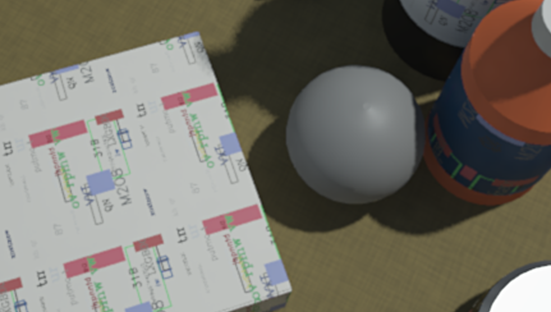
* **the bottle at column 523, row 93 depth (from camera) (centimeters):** 40.7
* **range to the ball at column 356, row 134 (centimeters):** 44.1
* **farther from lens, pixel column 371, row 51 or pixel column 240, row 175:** pixel column 371, row 51
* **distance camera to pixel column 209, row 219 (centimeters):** 45.1
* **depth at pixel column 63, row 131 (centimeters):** 46.1
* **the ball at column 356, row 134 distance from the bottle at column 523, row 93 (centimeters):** 7.6
